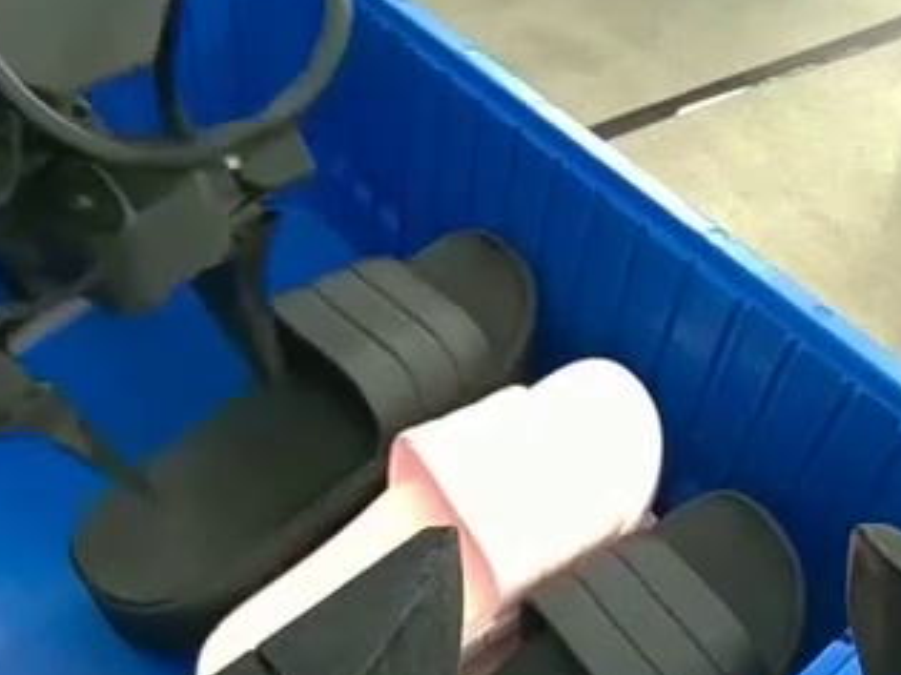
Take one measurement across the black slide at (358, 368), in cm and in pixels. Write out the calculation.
Actual span ~ 27.6 cm
Endpoints: (96, 594), (504, 244)
Apparent span = sqrt((504 - 96)**2 + (594 - 244)**2) = 538 px
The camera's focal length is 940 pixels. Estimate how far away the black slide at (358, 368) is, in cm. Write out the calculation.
Depth = focal length * actual span / apparent span = 940 * 27.6 / 538 = 48.2 cm
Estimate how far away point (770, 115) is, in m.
2.802
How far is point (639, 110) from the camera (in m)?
2.701
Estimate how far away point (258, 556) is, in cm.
41.9
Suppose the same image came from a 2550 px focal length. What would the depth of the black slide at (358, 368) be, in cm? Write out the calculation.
Depth = focal length * actual span / apparent span = 2550 * 27.6 / 538 = 130.8 cm
